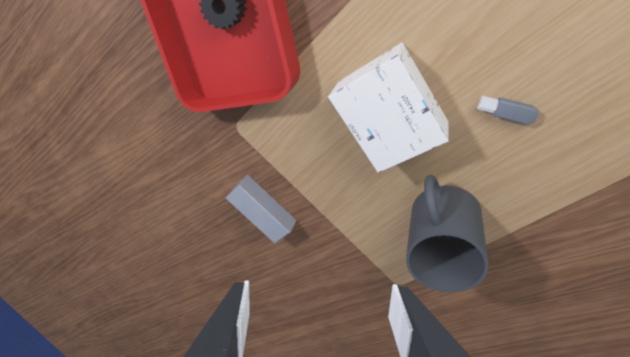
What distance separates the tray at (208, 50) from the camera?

roughly 45.5 centimetres

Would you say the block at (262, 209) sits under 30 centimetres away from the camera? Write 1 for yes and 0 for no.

0

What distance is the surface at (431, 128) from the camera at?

roughly 38.8 centimetres

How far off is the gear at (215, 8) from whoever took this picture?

roughly 41.7 centimetres

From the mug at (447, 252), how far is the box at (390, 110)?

roughly 19.2 centimetres

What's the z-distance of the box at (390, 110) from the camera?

roughly 38.8 centimetres

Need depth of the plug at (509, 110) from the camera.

roughly 40.0 centimetres

